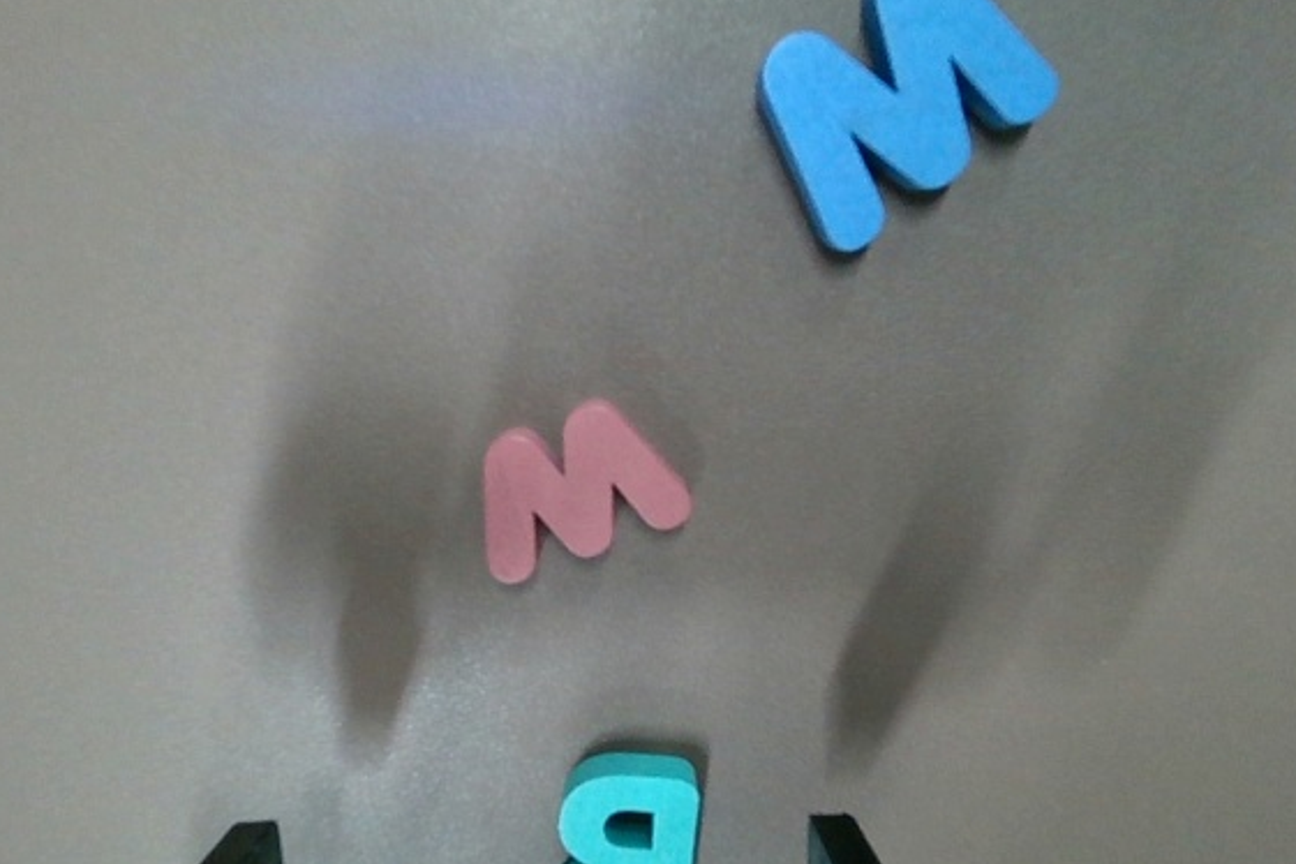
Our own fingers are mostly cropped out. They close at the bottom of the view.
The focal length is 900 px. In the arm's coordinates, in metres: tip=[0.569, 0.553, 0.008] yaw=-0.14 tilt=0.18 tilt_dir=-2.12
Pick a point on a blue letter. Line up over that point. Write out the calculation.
Blue letter: at (932, 26)
Spot straight below the gripper: (551, 804)
Error right in the picture ≈ 0.059 m
Error up in the picture ≈ 0.133 m
Picture right, in the arm's axes = (cos(yaw), sin(yaw)) = (cos(-0.14), sin(-0.14)) = (0.990, -0.140)
Picture up, in the arm's axes = (-sin(yaw), cos(yaw)) = (0.140, 0.990)
Move = error right × picture right + error up × picture up = 0.059 × (0.990, -0.140) + 0.133 × (0.140, 0.990) = (0.077, 0.123) m
Target = tip + move = (0.569, 0.553) + (0.077, 0.123) = (0.646, 0.676) m
Length of the move = √(0.077² + 0.123²) = 0.145 m
Lined up before the move (within 0.02 m)? 0.145 ≥ 0.02, so no
